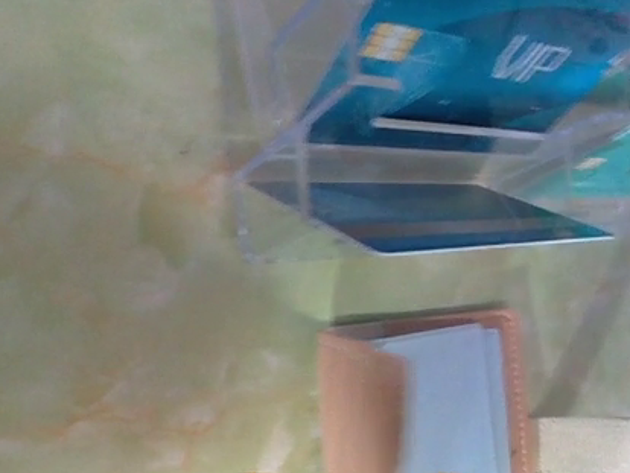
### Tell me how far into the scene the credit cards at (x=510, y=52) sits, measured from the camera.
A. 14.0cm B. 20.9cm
A.

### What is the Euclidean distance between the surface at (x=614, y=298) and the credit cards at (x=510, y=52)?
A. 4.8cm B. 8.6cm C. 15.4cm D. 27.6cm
C.

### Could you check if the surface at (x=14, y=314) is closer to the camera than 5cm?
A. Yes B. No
B.

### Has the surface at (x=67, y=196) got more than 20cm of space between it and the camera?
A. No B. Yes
A.

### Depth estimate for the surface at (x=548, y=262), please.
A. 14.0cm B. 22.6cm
B.

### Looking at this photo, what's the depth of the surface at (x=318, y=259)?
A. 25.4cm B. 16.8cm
B.

